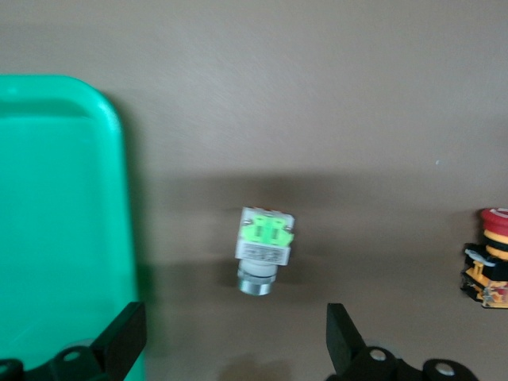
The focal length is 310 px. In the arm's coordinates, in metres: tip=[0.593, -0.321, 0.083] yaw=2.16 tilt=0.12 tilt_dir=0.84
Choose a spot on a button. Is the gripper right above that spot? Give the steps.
Button: pixel (264, 246)
Spot straight below the gripper: (239, 260)
Error right in the picture ≈ 0.018 m
Error up in the picture ≈ 0.011 m
Picture right, in the arm's axes = (cos(yaw), sin(yaw)) = (cos(2.16), sin(2.16)) = (-0.556, 0.831)
Picture up, in the arm's axes = (-sin(yaw), cos(yaw)) = (-0.831, -0.556)
Move = error right × picture right + error up × picture up = 0.018 × (-0.556, 0.831) + 0.011 × (-0.831, -0.556) = (-0.019, 0.009) m
Target = tip + move = (0.593, -0.321) + (-0.019, 0.009) = (0.574, -0.312) m
Length of the move = √((-0.019)² + 0.009²) = 0.021 m
Lined up (within 0.02 m)? 0.021 ≥ 0.02, so no
